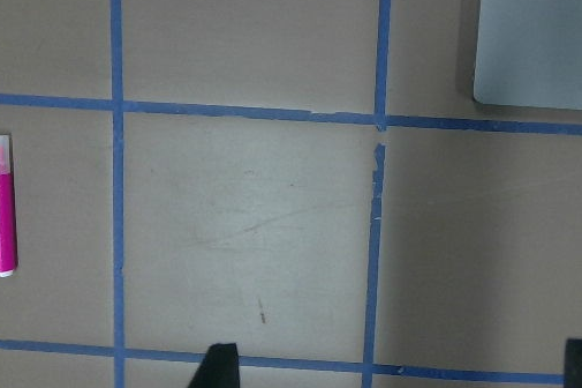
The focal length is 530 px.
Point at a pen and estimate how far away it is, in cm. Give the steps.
Pixel: (1, 176)
Opposite edges: (0, 135), (6, 276)
Apparent size = √((6 − 0)² + (276 − 135)²) = 141 px
True size ≈ 13.2 cm
Distance from the camera = focal length × true size ÷ apparent size = 530 × 13.2 ÷ 141 = 49.6 cm
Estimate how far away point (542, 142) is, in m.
0.482
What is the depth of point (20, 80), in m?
0.485
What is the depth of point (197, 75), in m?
0.481
